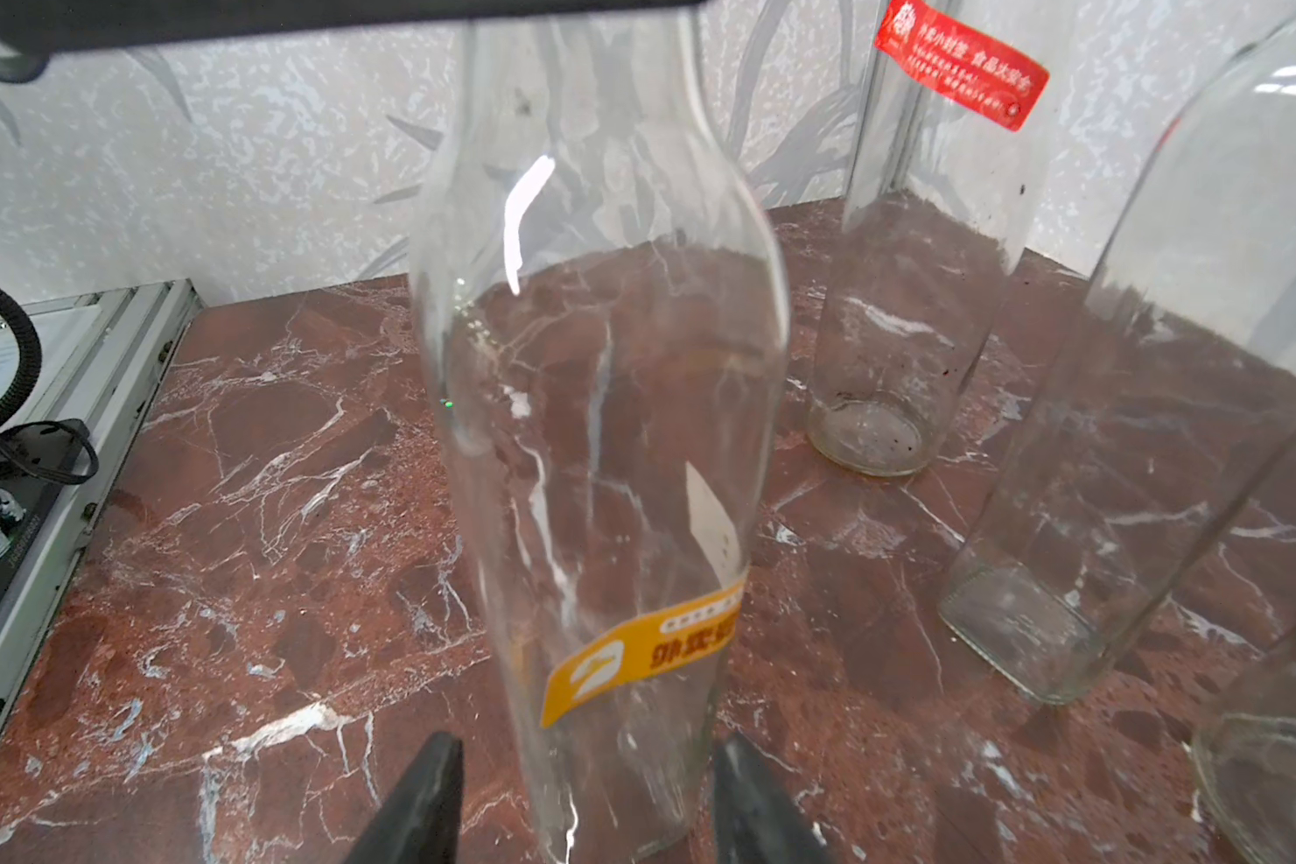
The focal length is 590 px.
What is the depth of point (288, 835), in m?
0.204
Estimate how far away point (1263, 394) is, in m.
0.145
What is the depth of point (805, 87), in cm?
62.6
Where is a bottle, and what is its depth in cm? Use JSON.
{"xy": [1270, 253], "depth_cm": 13.5}
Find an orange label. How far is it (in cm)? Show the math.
Location: (949, 56)
Edges: (883, 21), (1035, 102)
Span in the image = √((1035 - 883)² + (102 - 21)²) = 172 px
True span ≈ 6.6 cm
Depth = focal length × true span / span in the image = 590 × 6.6 / 172 = 22.6 cm
